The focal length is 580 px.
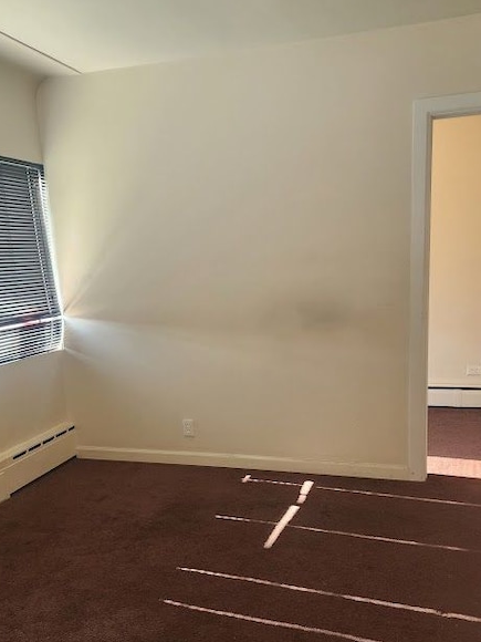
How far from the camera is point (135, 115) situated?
368cm

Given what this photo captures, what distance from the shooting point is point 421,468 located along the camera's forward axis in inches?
133

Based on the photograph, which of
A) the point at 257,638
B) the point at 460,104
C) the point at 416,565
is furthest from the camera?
the point at 460,104

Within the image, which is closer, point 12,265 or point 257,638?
point 257,638

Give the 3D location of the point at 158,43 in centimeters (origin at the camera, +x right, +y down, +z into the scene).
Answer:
(-44, -147, 324)

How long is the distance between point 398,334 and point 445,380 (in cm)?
187

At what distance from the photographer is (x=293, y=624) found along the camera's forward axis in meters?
2.10

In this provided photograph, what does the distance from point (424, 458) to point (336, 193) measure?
1604 mm

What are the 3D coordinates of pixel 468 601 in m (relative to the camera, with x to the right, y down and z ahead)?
(0.89, 1.09, 2.21)

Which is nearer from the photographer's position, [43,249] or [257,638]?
[257,638]

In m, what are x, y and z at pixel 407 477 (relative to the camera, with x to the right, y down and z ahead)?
(0.98, 0.92, 3.40)

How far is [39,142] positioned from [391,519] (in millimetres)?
3168

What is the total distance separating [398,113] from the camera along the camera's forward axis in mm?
3225

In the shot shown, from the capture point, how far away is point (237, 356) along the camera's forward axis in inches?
144

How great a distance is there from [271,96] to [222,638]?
2.79m

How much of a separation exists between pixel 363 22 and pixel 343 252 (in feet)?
3.76

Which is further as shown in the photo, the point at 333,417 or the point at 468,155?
the point at 468,155

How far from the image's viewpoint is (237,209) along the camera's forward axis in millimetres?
3554

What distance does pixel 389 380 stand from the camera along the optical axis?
11.1 feet

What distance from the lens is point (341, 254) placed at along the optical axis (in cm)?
340

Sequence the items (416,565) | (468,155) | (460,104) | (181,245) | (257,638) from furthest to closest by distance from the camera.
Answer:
(468,155)
(181,245)
(460,104)
(416,565)
(257,638)

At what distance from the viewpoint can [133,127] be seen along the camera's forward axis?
3697 mm

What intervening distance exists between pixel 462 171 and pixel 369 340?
2137mm
